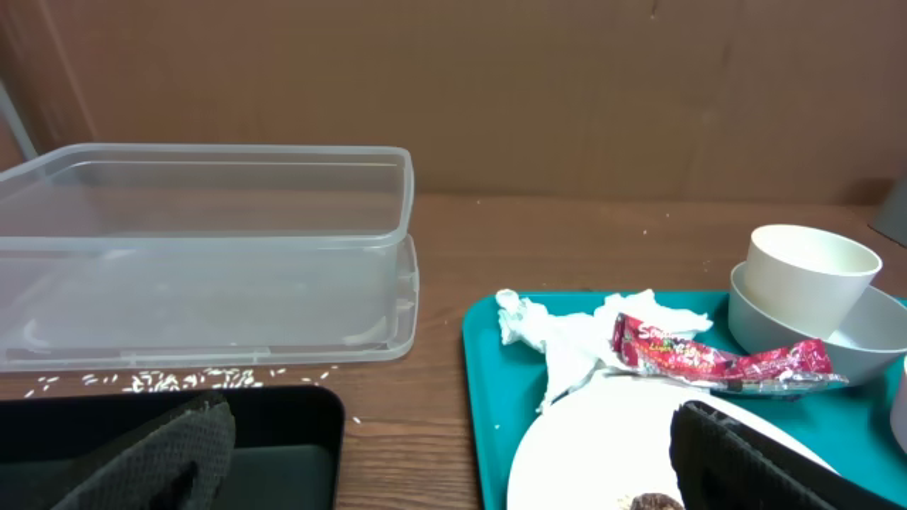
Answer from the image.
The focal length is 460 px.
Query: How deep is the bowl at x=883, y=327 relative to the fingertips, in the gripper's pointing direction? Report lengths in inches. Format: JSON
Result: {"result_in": 8.3}
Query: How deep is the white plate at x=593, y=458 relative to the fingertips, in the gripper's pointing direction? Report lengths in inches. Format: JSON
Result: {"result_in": 4.5}
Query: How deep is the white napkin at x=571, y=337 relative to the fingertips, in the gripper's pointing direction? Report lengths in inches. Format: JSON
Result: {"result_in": 8.2}
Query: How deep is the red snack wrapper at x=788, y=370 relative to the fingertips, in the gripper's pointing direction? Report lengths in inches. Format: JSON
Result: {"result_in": 6.2}
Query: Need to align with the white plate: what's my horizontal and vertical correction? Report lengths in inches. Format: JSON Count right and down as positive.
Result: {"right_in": 3.2, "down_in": 5.9}
